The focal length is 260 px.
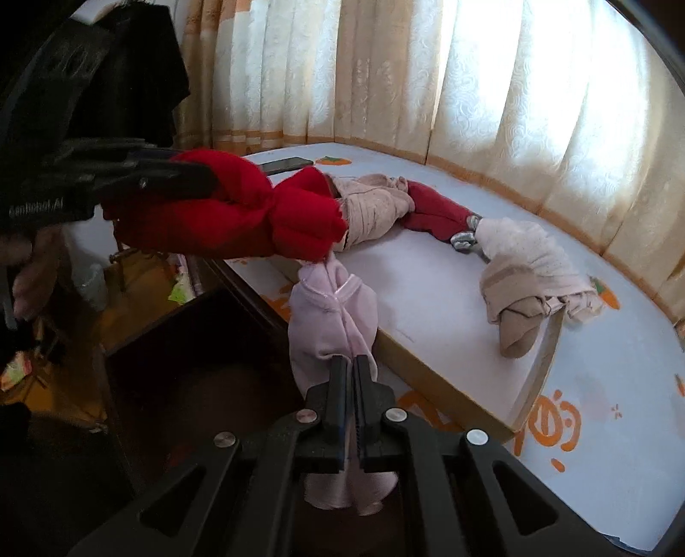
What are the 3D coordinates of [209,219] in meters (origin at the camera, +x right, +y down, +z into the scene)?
(-0.068, -0.038, 0.115)

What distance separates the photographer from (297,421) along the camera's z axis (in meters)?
0.07

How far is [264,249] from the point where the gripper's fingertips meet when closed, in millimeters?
76

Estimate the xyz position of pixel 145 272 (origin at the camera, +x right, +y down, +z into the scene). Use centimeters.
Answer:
(-124.1, -14.3, 128.0)

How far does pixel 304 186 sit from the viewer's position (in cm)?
13.3

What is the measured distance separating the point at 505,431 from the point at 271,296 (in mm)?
183

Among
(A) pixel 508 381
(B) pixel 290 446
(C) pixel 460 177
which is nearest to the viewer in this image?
(B) pixel 290 446

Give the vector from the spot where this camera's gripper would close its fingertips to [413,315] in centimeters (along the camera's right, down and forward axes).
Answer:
(5.1, -2.2, 6.9)

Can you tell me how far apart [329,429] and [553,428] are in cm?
16.5

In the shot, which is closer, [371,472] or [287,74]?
[371,472]

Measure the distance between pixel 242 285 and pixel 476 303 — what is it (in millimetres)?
205

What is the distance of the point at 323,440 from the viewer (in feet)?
0.22

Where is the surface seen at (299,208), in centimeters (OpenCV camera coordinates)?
(-2.2, -4.2, 12.0)

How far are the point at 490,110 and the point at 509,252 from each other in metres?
0.44

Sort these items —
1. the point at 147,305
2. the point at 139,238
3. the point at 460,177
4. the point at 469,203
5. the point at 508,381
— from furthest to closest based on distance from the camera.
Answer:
the point at 147,305, the point at 460,177, the point at 469,203, the point at 508,381, the point at 139,238

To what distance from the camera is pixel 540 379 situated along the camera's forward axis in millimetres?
137

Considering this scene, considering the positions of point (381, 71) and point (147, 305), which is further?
point (147, 305)

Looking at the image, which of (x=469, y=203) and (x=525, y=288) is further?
(x=469, y=203)

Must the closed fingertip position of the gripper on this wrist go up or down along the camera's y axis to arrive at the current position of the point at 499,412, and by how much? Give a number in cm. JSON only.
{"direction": "down", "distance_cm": 3.7}

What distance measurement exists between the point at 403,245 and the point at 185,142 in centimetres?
155.4

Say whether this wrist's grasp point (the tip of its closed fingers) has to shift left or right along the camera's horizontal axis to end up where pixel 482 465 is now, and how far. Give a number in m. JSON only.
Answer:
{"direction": "right", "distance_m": 0.034}

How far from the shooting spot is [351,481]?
0.09 metres

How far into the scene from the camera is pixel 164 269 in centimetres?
126.8

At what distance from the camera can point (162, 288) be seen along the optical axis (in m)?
1.21

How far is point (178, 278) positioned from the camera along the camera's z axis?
4.071ft

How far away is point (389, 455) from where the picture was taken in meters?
0.06

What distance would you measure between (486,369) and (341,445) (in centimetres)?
14.0
